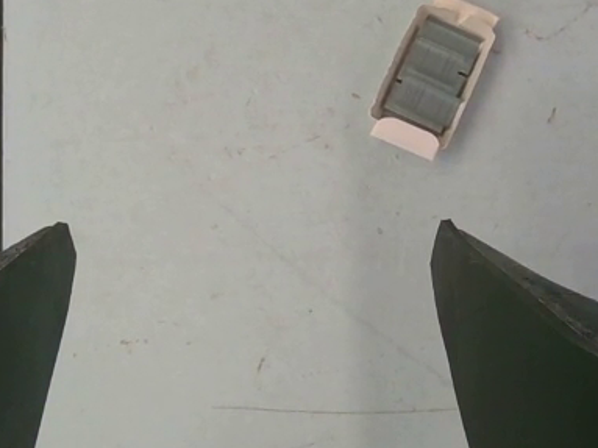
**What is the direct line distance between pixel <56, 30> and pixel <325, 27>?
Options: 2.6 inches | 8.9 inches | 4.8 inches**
4.8 inches

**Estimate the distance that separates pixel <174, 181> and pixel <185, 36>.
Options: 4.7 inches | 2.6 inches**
2.6 inches

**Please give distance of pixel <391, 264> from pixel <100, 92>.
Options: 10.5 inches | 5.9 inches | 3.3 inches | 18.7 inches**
5.9 inches

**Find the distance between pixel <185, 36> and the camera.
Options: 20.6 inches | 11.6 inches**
11.6 inches

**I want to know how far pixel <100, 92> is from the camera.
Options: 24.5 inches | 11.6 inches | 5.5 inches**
11.6 inches

